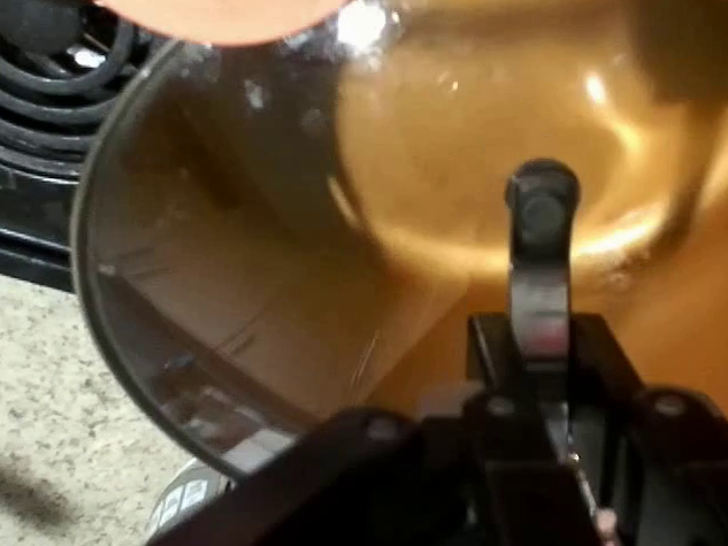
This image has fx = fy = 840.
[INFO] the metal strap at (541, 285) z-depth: 15.8 centimeters.
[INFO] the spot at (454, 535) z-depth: 11.0 centimeters.
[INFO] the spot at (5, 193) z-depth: 38.7 centimeters.
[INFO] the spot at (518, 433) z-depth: 12.0 centimeters.
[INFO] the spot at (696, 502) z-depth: 10.2 centimeters.
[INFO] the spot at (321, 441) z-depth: 11.8 centimeters.
